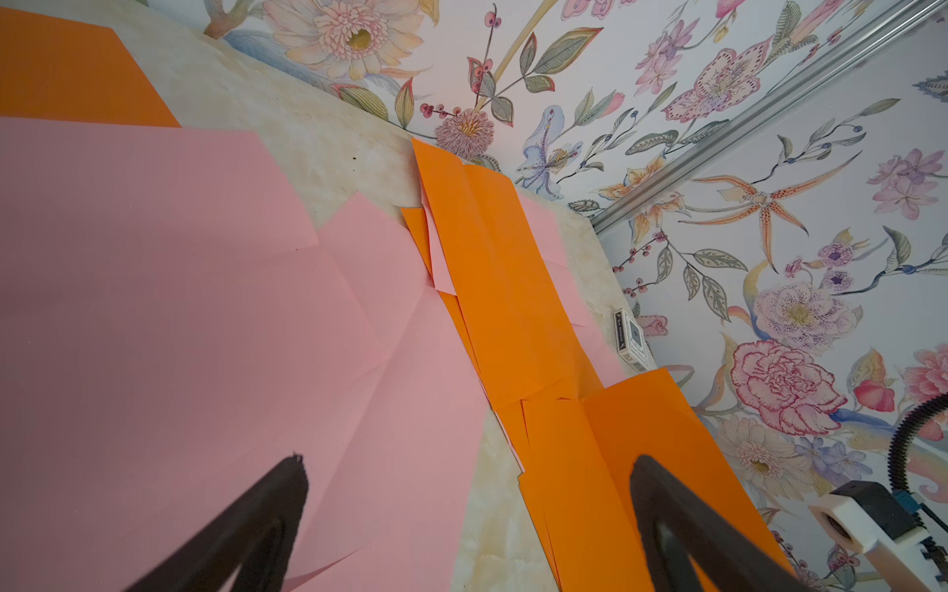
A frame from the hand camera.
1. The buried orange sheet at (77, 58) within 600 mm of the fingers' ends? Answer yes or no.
Yes
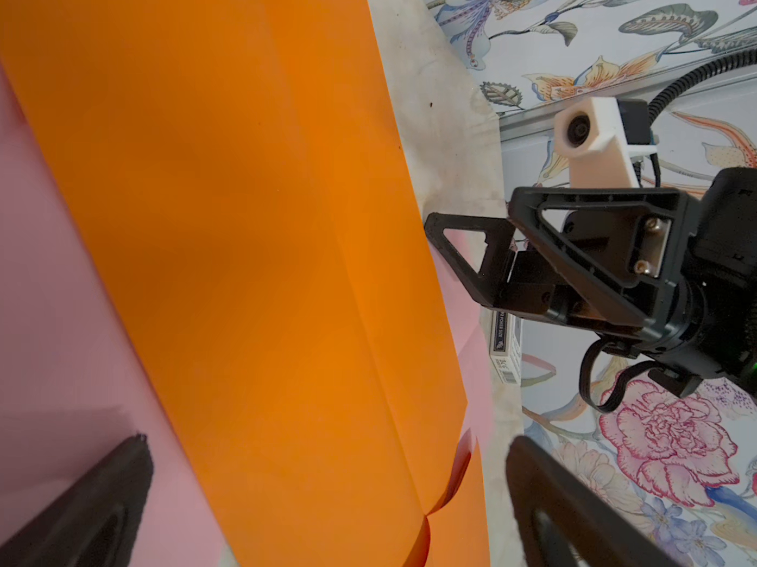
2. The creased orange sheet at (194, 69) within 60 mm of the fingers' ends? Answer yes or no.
No
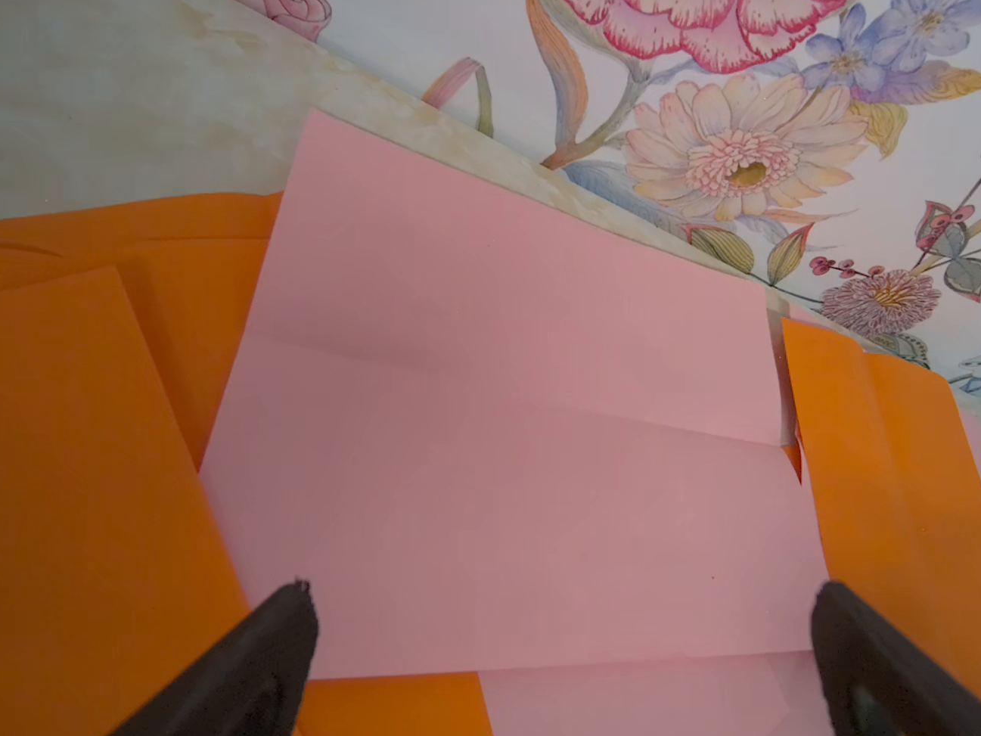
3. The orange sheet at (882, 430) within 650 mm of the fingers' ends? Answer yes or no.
Yes
